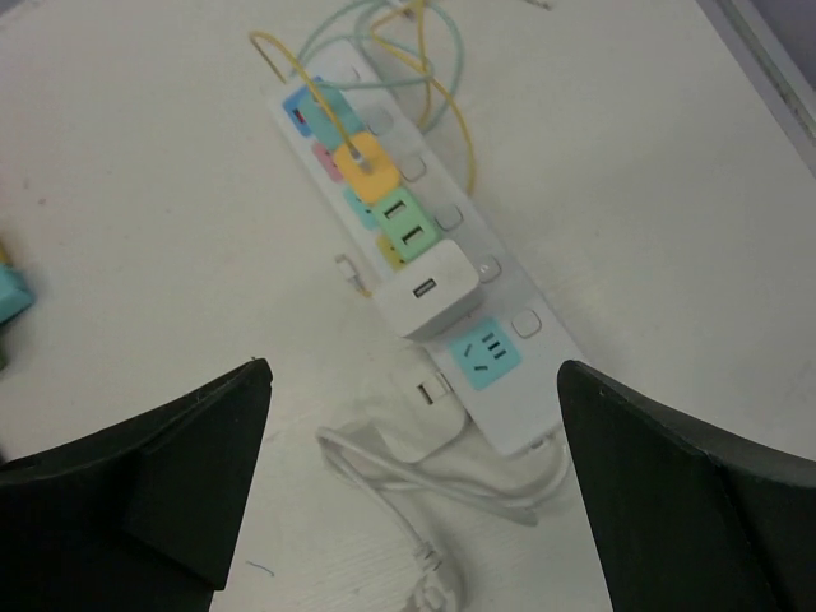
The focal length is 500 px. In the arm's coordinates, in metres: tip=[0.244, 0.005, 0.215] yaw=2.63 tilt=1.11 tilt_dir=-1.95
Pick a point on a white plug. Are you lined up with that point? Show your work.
White plug: pixel (437, 290)
Spot straight below the gripper: (485, 398)
Gap right in the image ≈ -0.016 m
Gap up in the image ≈ 0.054 m
Image right, in the arm's axes = (cos(yaw), sin(yaw)) = (cos(2.63), sin(2.63)) = (-0.872, 0.490)
Image up, in the arm's axes = (-sin(yaw), cos(yaw)) = (-0.490, -0.872)
Move = gap right × image right + gap up × image up = -0.016 × (-0.872, 0.490) + 0.054 × (-0.490, -0.872) = (-0.013, -0.055) m
Target = tip + move = (0.244, 0.005) + (-0.013, -0.055) = (0.231, -0.050) m
Distance to move = √((-0.013)² + (-0.055)²) = 0.057 m
Lined up (within 0.02 m)? 0.057 ≥ 0.02, so no
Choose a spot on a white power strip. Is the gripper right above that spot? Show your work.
White power strip: pixel (500, 357)
Spot straight below the gripper: (485, 398)
Gap right in the image ≈ 0.009 m
Gap up in the image ≈ 0.025 m
Image right, in the arm's axes = (cos(yaw), sin(yaw)) = (cos(2.63), sin(2.63)) = (-0.872, 0.490)
Image up, in the arm's axes = (-sin(yaw), cos(yaw)) = (-0.490, -0.872)
Move = gap right × image right + gap up × image up = 0.009 × (-0.872, 0.490) + 0.025 × (-0.490, -0.872) = (-0.020, -0.017) m
Target = tip + move = (0.244, 0.005) + (-0.020, -0.017) = (0.224, -0.012) m
Distance to move = √((-0.020)² + (-0.017)²) = 0.026 m
Lined up (within 0.02 m)? 0.026 ≥ 0.02, so no
